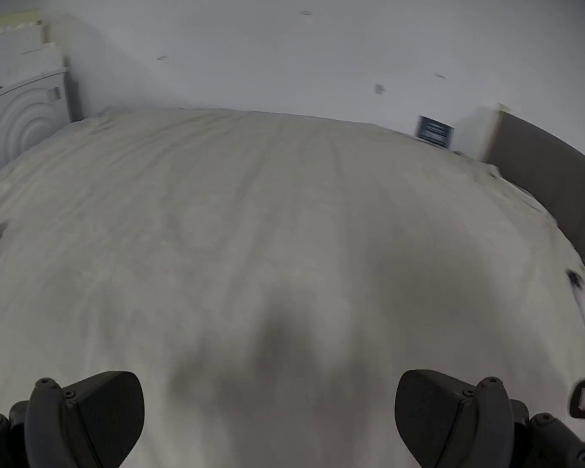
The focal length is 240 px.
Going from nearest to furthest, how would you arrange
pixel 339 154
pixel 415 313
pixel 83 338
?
pixel 83 338, pixel 415 313, pixel 339 154

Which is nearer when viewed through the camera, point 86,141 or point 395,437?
point 395,437

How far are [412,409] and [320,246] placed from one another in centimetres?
20.9

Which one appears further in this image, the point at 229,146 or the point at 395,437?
the point at 229,146

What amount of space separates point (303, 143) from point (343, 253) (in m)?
0.369

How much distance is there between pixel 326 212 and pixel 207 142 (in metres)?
0.342

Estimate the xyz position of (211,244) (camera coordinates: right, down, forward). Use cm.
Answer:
(-8.6, 1.0, 24.7)

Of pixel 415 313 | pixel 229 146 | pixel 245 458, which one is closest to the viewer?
pixel 245 458

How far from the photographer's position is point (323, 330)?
19.0 cm

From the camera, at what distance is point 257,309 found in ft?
0.642

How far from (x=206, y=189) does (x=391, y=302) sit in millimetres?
283

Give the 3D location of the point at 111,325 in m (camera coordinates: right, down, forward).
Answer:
(-0.151, 0.075, 0.153)

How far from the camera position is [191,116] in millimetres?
719

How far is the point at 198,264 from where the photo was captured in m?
0.223

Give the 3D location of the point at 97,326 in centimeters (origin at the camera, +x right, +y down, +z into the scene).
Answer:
(-16.5, 7.6, 14.9)

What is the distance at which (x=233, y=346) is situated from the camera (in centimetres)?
16.6

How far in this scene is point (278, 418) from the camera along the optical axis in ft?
0.425

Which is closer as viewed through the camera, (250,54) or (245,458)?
(245,458)

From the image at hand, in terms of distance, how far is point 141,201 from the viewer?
292mm

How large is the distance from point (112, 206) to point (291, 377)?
1.042 ft

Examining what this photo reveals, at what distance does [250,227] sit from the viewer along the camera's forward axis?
278mm

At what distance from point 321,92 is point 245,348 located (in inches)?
40.83

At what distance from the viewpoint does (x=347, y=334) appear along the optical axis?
7.48 inches
